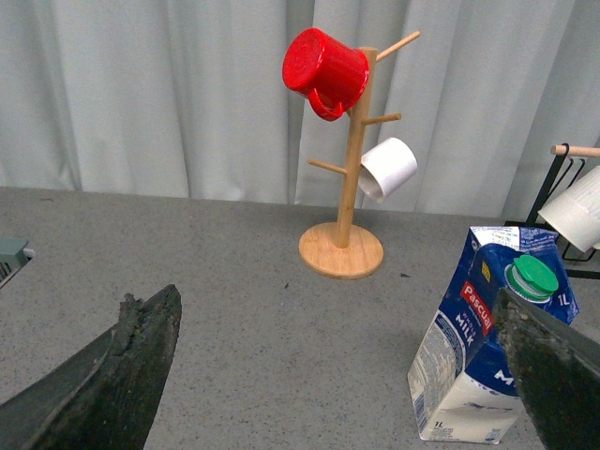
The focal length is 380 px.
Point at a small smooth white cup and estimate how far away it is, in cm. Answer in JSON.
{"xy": [390, 163], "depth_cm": 49.7}
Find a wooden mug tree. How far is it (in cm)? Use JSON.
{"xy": [338, 248], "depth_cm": 56.9}
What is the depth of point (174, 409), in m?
0.359
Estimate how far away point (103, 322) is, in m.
0.441
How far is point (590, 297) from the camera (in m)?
0.527
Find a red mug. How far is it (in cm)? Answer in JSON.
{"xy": [325, 70], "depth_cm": 37.5}
